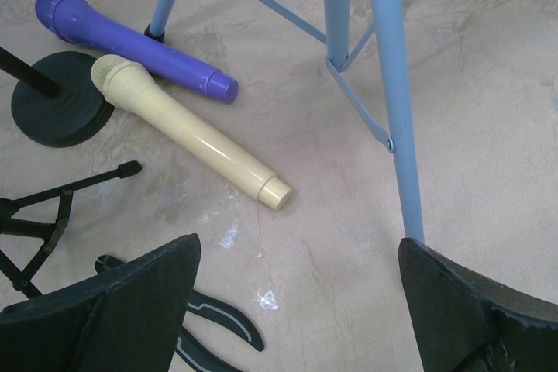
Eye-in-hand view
**Question:** Is the round-base mic holder at (55, 108) sitting left or right of the fingertips?
**Answer:** left

**Question:** How much more forward travel do the fingers need to be level with the purple microphone at (137, 46)?
**Answer:** 25.4 centimetres

**Question:** Please report the distance between the fingertips and the black tripod holder at (29, 225).
**Answer:** 27.8 centimetres

**Question:** Fingertips to the tan microphone at (187, 136): how far?
**Answer:** 21.4 centimetres

**Question:** Estimate the distance from the camera to the round-base mic holder at (55, 108).
**Answer:** 34.7 centimetres

